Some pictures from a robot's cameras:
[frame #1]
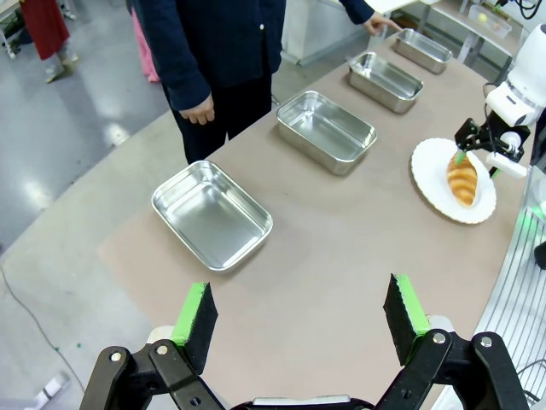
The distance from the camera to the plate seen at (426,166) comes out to 0.61 meters.
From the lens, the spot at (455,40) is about 2.71 meters away.
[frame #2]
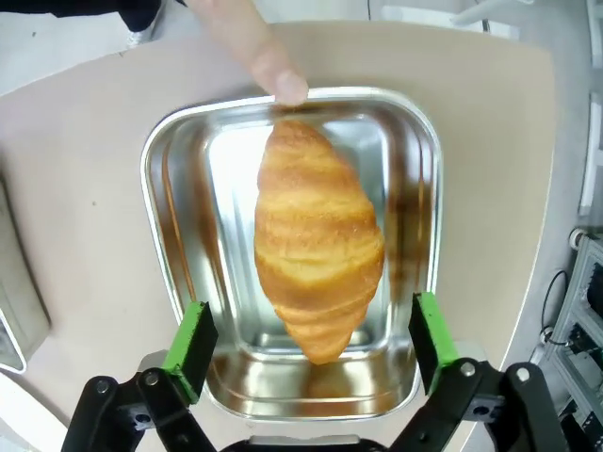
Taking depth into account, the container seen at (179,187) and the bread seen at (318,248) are 0.08 meters apart.
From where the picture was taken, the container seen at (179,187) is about 0.16 meters away.
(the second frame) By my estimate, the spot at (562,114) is 0.90 meters from the camera.
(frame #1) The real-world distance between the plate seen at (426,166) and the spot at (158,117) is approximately 1.73 meters.
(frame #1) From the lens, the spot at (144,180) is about 1.60 meters away.
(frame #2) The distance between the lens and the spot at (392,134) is 0.17 meters.
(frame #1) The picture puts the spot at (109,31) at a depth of 2.54 meters.
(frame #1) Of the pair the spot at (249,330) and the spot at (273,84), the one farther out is the spot at (273,84).
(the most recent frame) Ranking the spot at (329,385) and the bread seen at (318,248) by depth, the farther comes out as the spot at (329,385).
